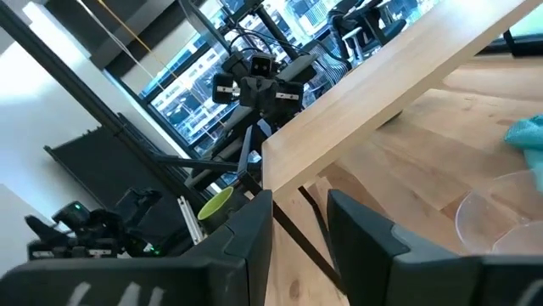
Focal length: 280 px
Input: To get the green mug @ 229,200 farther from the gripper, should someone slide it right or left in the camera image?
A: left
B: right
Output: A
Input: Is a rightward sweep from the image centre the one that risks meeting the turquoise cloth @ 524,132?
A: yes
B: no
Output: A
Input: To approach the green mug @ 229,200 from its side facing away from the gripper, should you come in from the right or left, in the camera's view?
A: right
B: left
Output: B
